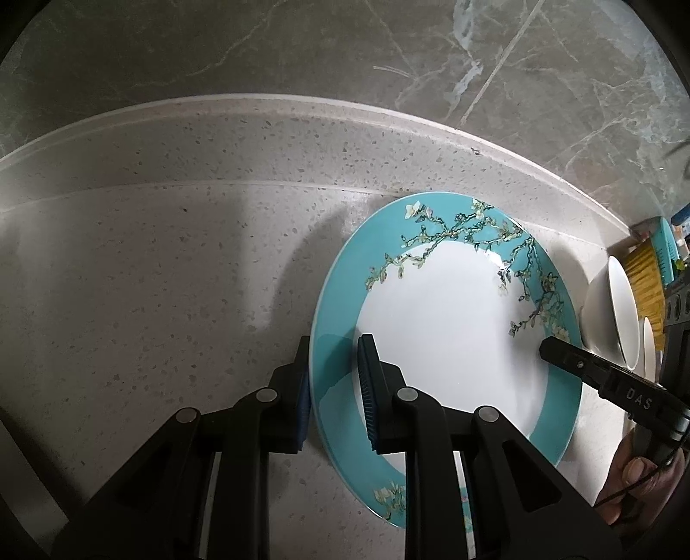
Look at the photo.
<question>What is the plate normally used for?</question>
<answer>It is used for serving or holding food.</answer>
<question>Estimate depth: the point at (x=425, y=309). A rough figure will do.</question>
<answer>14 cm.</answer>
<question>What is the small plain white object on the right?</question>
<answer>A white bowl.</answer>
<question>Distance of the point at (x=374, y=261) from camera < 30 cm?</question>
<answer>Yes.</answer>
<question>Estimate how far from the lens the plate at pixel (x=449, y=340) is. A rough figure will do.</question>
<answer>14 cm.</answer>
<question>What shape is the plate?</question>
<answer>Round.</answer>
